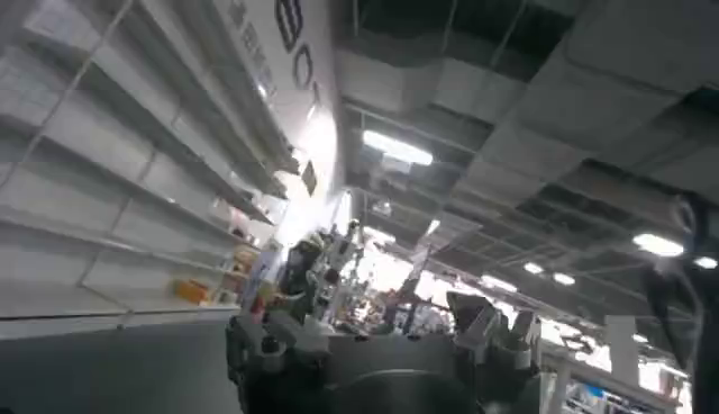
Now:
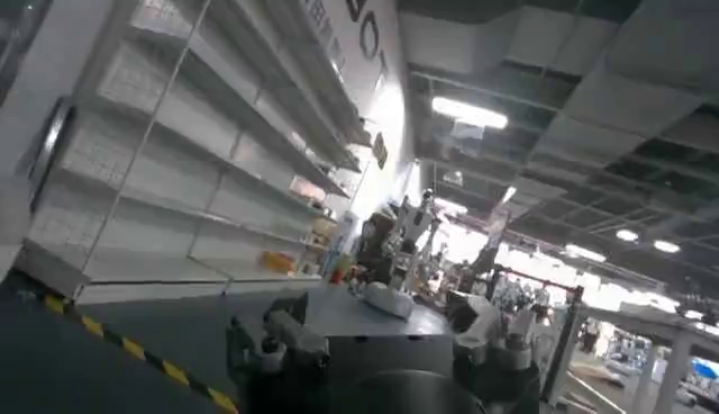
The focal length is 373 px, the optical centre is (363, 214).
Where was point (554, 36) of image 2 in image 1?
[472, 86]
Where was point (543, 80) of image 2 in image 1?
[464, 125]
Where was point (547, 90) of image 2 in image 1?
[466, 133]
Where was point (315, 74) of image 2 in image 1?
[242, 100]
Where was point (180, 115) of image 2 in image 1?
[81, 130]
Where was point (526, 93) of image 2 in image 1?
[448, 135]
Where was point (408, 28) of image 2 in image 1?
[343, 64]
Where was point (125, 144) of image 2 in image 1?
[3, 158]
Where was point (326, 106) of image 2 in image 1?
[253, 131]
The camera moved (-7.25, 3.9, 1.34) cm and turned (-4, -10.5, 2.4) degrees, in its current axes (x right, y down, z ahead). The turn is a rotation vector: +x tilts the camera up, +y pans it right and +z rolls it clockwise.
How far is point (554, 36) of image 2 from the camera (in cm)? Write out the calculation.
Same point in image 1: (472, 86)
Lens distortion: small
Corrected for the turn = (472, 86) rotated by (4, 10.5, -2.4) degrees = (549, 39)
Parallax in x = 549 - 554 = -5 px, too small to triangulate
Depth ≈ 428.6 cm
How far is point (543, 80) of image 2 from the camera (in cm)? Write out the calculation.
Same point in image 1: (464, 125)
Lens distortion: small
Corrected for the turn = (464, 125) rotated by (4, 10.5, -2.4) degrees = (540, 83)
Parallax in x = 540 - 543 = -3 px, too small to triangulate
Depth ≈ 521.1 cm
